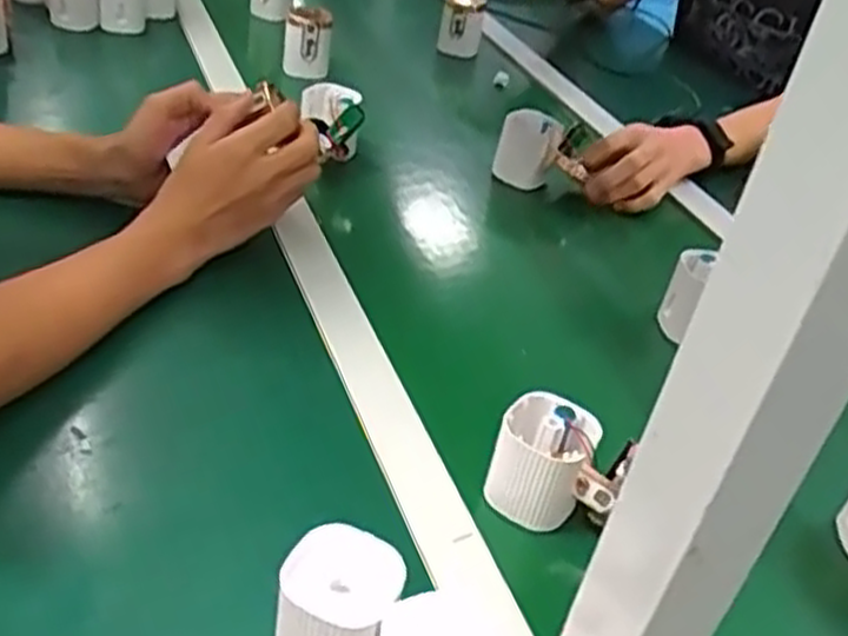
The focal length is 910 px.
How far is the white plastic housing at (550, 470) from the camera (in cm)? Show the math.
Opposite edges: (562, 397), (515, 524)
Physical size: about 8.4 cm
Size in the image = sqrt((562 - 515)^2 + (524 - 397)^2) = 135 px
Depth = focal length * physical size / size in the image = 910 * 8.4 / 135 = 56.6 cm
